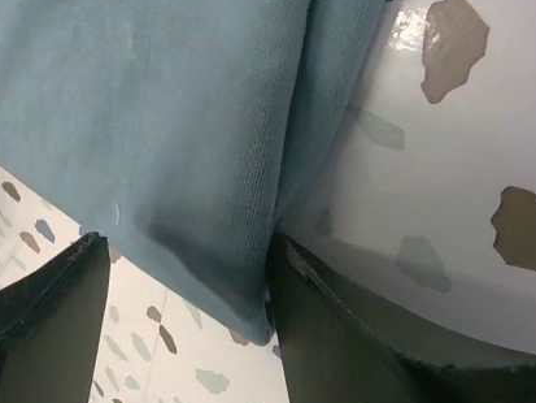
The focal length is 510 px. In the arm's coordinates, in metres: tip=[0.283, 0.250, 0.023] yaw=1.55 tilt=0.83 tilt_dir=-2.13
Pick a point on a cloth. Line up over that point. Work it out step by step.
Cloth: at (143, 33)
Where the gripper would land: (193, 238)
Offset right in the image ≈ -0.023 m
Offset up in the image ≈ 0.056 m
Image right, in the arm's axes = (cos(yaw), sin(yaw)) = (cos(1.55), sin(1.55)) = (0.021, 1.000)
Image up, in the arm's axes = (-sin(yaw), cos(yaw)) = (-1.000, 0.021)
Move = offset right × image right + offset up × image up = -0.023 × (0.021, 1.000) + 0.056 × (-1.000, 0.021) = (-0.056, -0.022) m
Goal = tip + move = (0.283, 0.250) + (-0.056, -0.022) = (0.227, 0.228) m
Length of the move = √((-0.056)² + (-0.022)²) = 0.060 m
Already lined up (within 0.02 m)? 0.060 ≥ 0.02, so no
